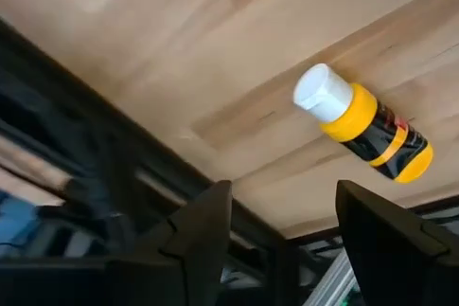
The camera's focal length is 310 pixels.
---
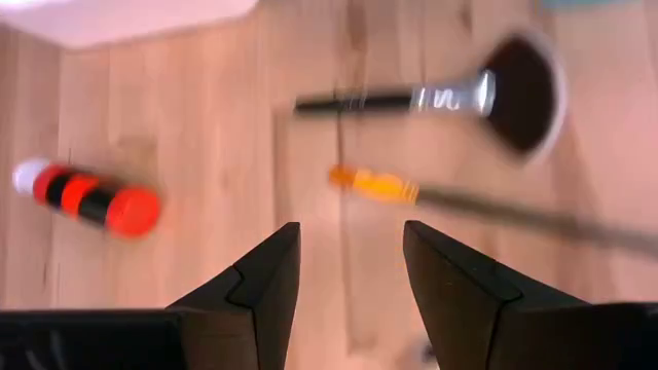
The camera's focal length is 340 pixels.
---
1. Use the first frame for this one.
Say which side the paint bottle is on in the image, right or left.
Right
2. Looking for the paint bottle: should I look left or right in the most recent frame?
Left
